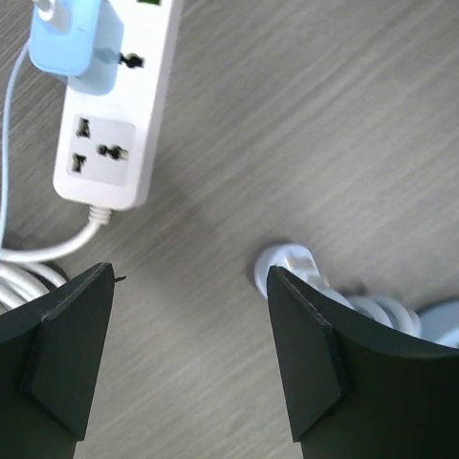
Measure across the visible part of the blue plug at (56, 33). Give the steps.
Physical size ≈ 2.8 cm
Endpoints: (31, 29), (94, 40)
Size in pixels = √((94 - 31)² + (40 - 29)²) = 64 px
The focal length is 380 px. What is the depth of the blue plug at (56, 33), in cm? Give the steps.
Depth = focal length × physical size / size in pixels = 380 × 2.8 / 64 = 16.6 cm
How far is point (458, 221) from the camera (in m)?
0.23
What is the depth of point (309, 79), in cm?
22.2
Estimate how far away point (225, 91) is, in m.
0.23
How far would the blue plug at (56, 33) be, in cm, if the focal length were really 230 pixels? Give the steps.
Depth = focal length × physical size / size in pixels = 230 × 2.8 / 64 = 10.1 cm
